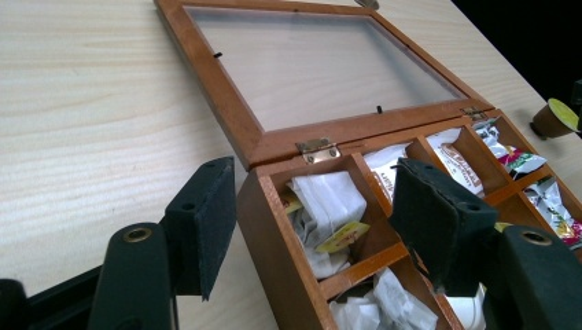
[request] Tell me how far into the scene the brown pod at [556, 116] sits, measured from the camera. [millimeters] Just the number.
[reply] 371
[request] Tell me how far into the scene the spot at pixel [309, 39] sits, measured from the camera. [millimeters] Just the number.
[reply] 315
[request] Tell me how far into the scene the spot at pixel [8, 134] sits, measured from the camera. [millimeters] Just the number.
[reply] 162
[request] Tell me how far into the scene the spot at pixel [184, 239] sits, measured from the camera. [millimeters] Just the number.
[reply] 70
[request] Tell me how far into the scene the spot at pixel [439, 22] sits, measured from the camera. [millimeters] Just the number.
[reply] 477
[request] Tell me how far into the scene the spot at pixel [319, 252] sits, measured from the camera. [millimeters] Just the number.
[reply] 164
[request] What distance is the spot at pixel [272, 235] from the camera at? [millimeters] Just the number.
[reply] 145
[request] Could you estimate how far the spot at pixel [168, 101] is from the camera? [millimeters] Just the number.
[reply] 211
